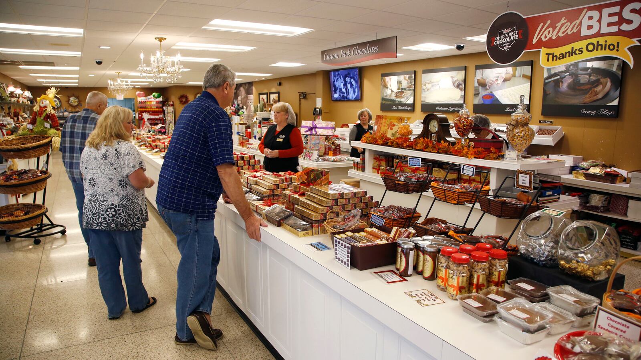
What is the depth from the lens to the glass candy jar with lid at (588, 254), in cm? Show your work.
Edge pixels: (557, 250), (620, 250)
Physical size parallel to the image plane ≈ 27.0 cm
Size in the image = 620 − 557 = 63 px
Focal length ≈ 390 px
Distance = focal length × physical size / size in the image = 390 × 27.0 / 63 = 167.1 cm
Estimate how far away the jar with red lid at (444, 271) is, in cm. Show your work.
Edge pixels: (452, 246), (438, 289)
Physical size parallel to the image plane ≈ 20.6 cm
Size in the image = √((452 − 438)² + (289 − 246)²) = 45 px
Distance = focal length × physical size / size in the image = 390 × 20.6 / 45 = 178.5 cm
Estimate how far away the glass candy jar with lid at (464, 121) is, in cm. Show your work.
Edge pixels: (464, 103), (465, 144)
Physical size parallel to the image plane ≈ 39.6 cm
Size in the image = √((465 − 464)² + (144 − 103)²) = 41 px
Distance = focal length × physical size / size in the image = 390 × 39.6 / 41 = 376.7 cm
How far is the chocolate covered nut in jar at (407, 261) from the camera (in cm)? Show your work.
Edge pixels: (408, 241), (405, 277)
Physical size parallel to the image plane ≈ 18.2 cm
Size in the image = √((408 − 405)² + (277 − 241)²) = 36 px
Distance = focal length × physical size / size in the image = 390 × 18.2 / 36 = 197.2 cm
